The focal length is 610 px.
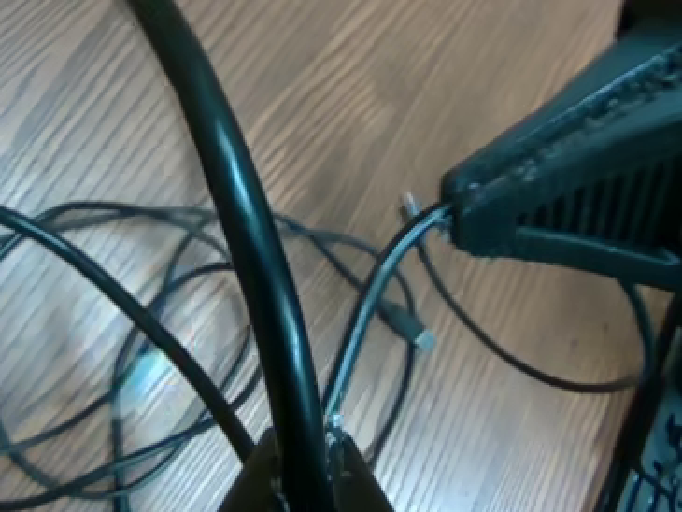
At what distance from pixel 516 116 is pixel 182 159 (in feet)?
0.906

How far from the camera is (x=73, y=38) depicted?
358 millimetres

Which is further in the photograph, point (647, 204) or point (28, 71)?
point (28, 71)

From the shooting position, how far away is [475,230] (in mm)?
148

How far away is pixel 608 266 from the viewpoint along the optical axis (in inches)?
6.28

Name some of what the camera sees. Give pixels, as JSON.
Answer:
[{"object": "thicker black cable", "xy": [223, 152]}]

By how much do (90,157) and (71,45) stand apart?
0.071m

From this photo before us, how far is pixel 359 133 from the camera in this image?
1.415ft

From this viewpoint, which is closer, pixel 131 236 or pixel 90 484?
pixel 90 484

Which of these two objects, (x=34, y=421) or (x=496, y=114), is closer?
(x=34, y=421)

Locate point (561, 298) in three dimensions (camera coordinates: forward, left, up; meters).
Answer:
(0.482, -0.172, -0.033)

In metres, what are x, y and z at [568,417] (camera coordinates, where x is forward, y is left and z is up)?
(0.464, -0.171, -0.121)

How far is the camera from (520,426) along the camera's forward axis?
1.457 ft

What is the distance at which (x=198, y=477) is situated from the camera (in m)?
0.345

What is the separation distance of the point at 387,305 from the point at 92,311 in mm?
184

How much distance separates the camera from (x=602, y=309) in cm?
49.8

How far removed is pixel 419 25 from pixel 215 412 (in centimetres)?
32.5

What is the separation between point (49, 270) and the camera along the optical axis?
0.330 m
